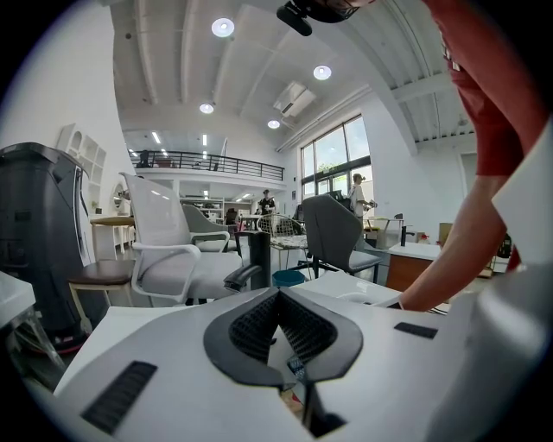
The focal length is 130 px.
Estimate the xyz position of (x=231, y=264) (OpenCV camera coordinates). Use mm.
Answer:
(-229, 216, 642)

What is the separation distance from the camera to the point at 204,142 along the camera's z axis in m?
4.56

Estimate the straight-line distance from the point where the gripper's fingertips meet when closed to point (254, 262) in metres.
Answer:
0.12

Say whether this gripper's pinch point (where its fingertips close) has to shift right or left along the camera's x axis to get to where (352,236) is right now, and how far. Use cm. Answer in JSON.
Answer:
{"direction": "right", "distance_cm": 37.5}

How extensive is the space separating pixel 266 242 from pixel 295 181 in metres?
5.71

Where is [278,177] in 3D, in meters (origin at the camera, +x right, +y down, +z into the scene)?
(0.171, -2.222, 6.106)

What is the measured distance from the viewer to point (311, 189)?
526.1cm

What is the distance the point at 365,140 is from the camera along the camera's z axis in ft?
10.15

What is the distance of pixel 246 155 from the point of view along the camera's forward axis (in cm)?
529.0

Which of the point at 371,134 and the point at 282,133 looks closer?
the point at 371,134

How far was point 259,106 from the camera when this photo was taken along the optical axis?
13.467 feet

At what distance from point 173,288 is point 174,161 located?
19.044ft

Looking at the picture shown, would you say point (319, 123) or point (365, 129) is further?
point (319, 123)

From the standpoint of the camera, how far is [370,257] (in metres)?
0.78

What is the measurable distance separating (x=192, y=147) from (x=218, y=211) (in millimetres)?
3108

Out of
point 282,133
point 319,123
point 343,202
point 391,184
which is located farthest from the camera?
point 282,133

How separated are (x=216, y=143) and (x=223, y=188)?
78.14 inches

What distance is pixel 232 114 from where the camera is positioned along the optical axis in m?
4.40

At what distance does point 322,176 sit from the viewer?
15.393 feet

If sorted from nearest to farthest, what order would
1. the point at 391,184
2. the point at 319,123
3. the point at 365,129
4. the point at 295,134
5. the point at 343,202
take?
1. the point at 343,202
2. the point at 391,184
3. the point at 365,129
4. the point at 319,123
5. the point at 295,134

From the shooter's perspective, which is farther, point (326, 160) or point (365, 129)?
point (326, 160)

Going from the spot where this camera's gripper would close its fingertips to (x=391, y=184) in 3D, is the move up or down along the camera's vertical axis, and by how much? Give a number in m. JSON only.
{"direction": "up", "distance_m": 1.007}

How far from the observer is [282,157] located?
19.981 feet

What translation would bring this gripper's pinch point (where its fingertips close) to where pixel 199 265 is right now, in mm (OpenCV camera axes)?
(-380, 155, 461)

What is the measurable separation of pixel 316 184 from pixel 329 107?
2.85 metres

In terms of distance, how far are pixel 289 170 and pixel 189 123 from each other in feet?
15.43

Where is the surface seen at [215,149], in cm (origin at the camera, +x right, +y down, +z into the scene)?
(-260.5, -322.4, 498.3)
